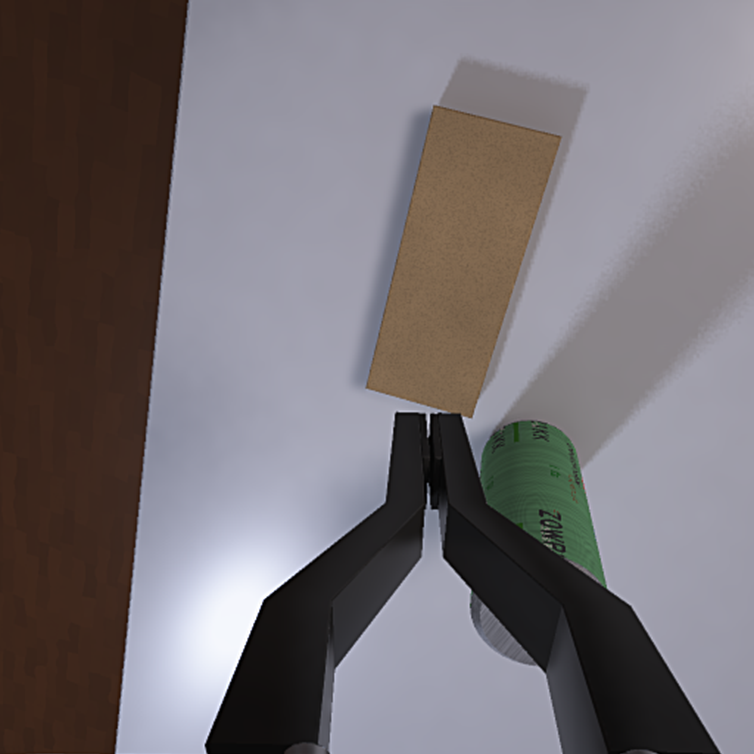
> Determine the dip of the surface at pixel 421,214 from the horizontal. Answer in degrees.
0 degrees
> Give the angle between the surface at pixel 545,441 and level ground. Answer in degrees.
90 degrees
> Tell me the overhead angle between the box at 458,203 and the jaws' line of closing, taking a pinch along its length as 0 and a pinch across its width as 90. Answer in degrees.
78 degrees
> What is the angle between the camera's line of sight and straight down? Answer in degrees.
22 degrees
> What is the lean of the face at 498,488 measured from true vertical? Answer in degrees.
0 degrees
